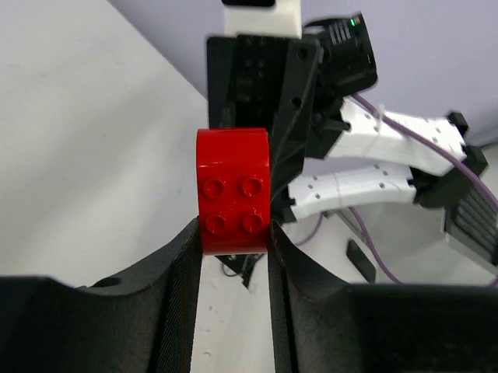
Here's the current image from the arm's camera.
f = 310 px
Query: Can you tell whether the red lego at (232,155) is broader than 2 centimeters?
[A] Yes
[B] No
Result: [A]
Query: What's the physical length of the red lego at (232,155)?
[A] 34.7 centimeters
[B] 18.8 centimeters
[C] 10.2 centimeters
[D] 5.6 centimeters
Result: [D]
Query: i need the depth for the red lego at (232,155)
[A] 23.9 centimeters
[B] 12.5 centimeters
Result: [B]
